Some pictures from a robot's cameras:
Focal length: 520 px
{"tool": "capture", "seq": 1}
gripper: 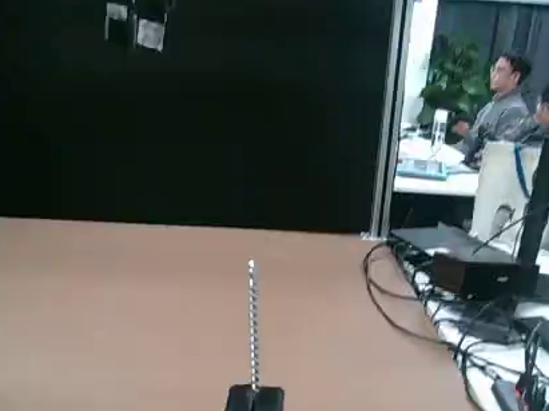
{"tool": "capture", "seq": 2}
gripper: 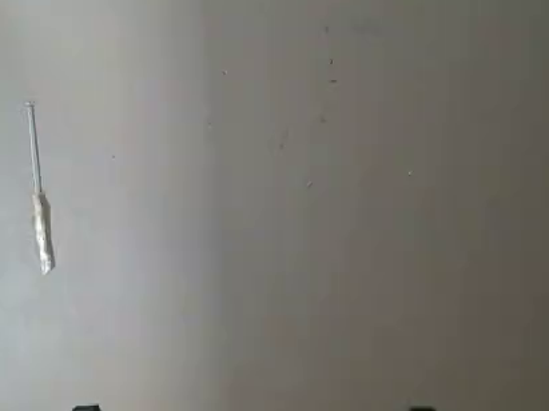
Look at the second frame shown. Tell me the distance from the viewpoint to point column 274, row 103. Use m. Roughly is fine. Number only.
0.6
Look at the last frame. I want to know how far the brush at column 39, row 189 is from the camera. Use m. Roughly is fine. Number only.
0.6
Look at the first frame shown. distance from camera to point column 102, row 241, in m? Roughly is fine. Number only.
1.2
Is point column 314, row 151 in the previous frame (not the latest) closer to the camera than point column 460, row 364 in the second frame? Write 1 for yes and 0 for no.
0
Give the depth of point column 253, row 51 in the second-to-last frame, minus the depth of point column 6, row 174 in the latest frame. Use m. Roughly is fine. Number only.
0.6
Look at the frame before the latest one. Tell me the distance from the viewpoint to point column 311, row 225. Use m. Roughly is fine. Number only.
1.4
